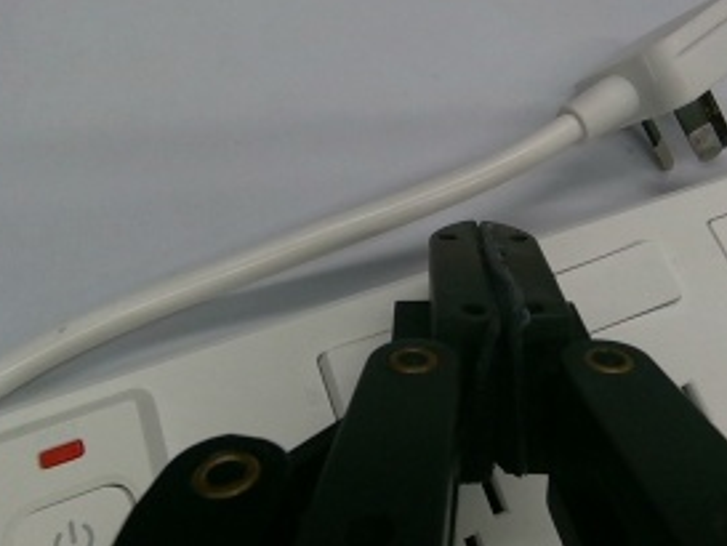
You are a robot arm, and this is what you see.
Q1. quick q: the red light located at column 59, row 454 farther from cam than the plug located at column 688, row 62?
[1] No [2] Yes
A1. [1] No

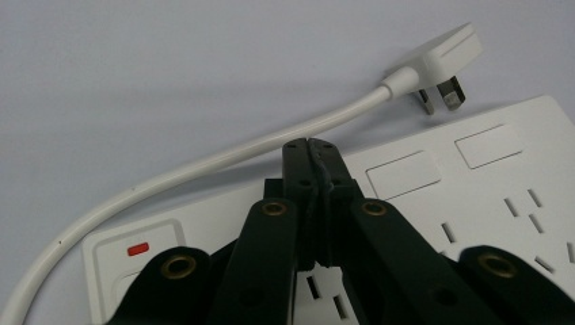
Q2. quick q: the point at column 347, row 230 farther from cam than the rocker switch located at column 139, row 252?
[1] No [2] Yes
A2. [1] No

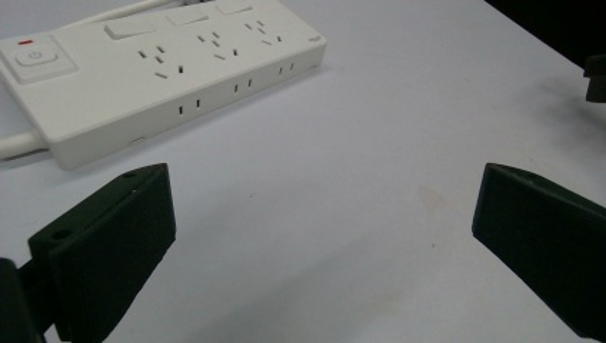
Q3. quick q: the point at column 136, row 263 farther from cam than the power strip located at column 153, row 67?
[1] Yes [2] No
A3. [2] No

